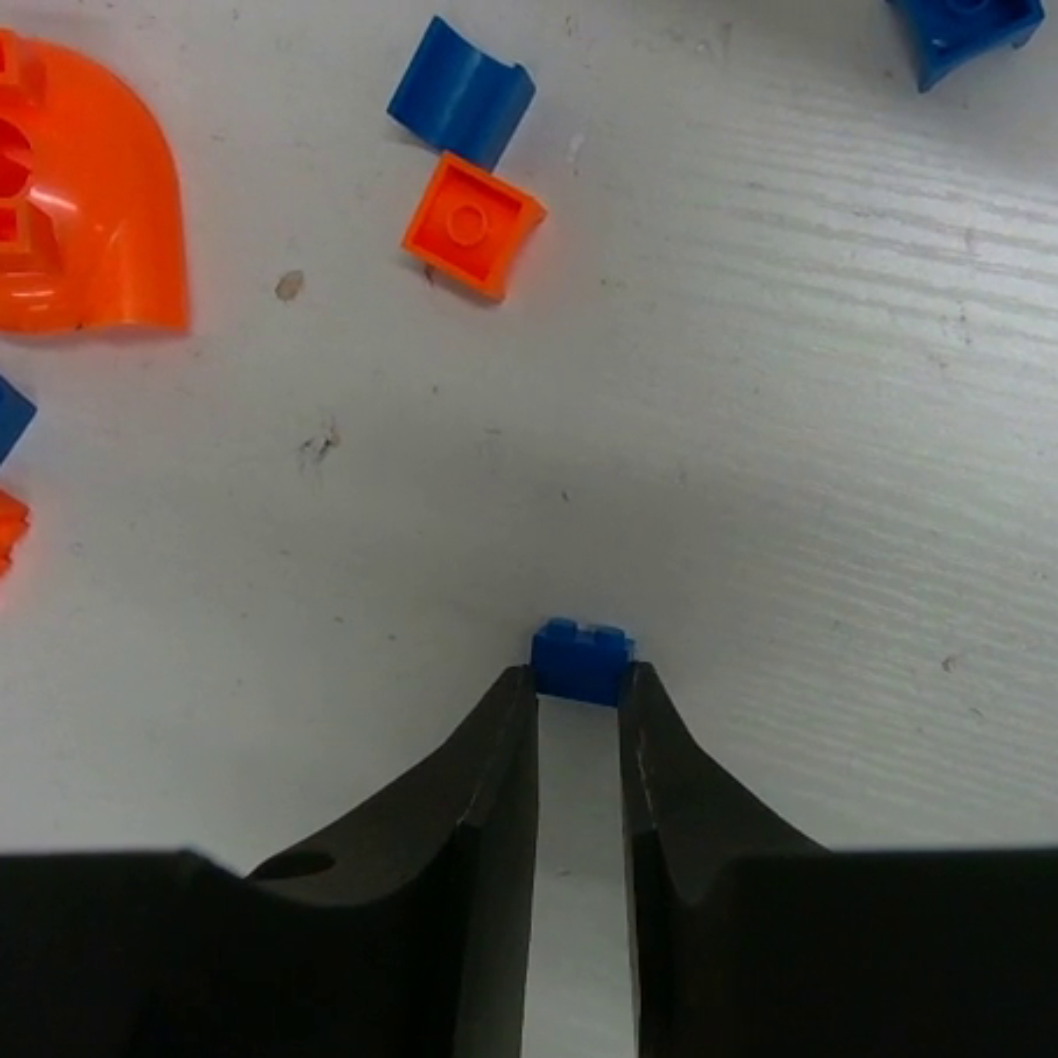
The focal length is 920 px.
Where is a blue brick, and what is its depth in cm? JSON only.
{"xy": [581, 662], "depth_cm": 15.0}
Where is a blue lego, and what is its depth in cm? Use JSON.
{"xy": [462, 103], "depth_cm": 13.9}
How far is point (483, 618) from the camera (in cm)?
15.7
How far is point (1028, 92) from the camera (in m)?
0.133
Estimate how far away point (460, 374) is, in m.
0.151
